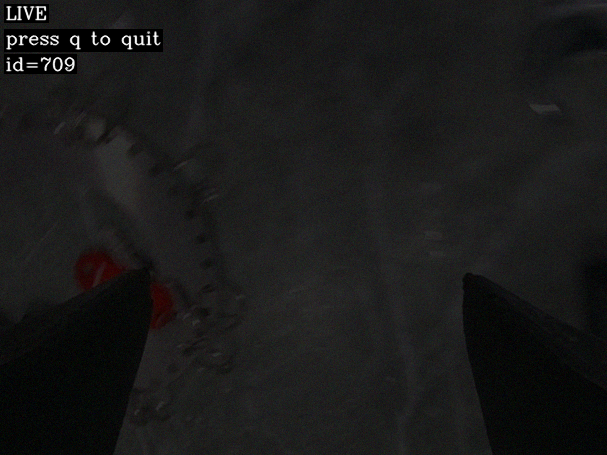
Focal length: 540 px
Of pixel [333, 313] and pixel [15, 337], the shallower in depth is pixel [15, 337].
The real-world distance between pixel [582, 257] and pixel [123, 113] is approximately 7.9 in.
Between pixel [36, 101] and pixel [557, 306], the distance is 9.3 in.
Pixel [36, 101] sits 8.5 in from the camera.
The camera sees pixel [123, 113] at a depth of 8.5 in.
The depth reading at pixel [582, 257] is 8.8 in.
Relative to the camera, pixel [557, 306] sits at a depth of 9.2 in.
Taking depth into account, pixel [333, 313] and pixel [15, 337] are 6.3 in apart.
